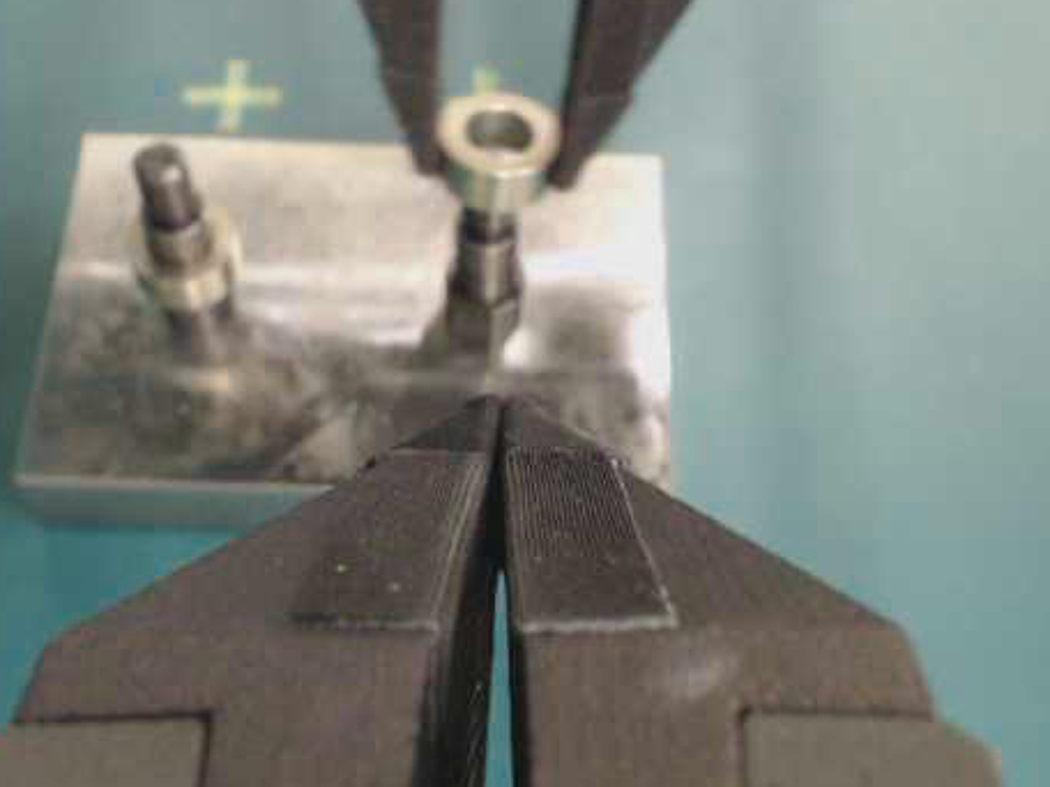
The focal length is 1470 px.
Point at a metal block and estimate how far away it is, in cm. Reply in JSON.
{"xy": [157, 424], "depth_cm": 33.0}
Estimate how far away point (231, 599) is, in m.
0.09
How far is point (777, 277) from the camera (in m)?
0.38
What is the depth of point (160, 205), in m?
0.30
